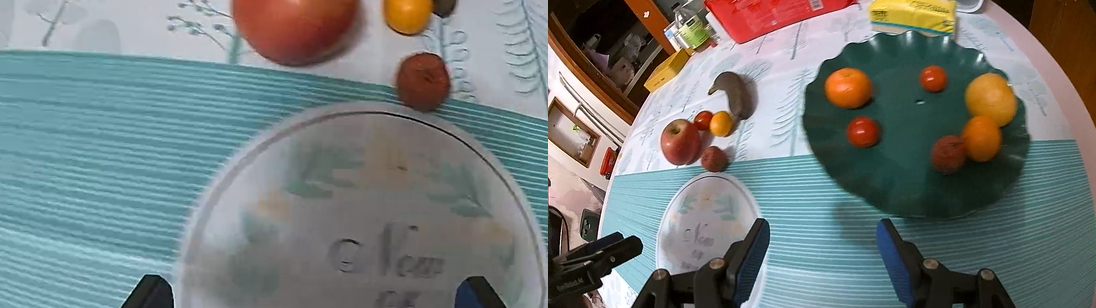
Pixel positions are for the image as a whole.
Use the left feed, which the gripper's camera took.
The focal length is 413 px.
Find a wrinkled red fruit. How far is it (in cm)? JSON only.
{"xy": [422, 81], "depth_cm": 20.5}
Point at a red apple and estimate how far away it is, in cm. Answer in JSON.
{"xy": [295, 4], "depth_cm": 18.0}
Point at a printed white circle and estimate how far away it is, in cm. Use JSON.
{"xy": [366, 289], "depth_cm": 19.1}
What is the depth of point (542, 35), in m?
0.264
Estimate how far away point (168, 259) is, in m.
0.184
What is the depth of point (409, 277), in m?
0.195
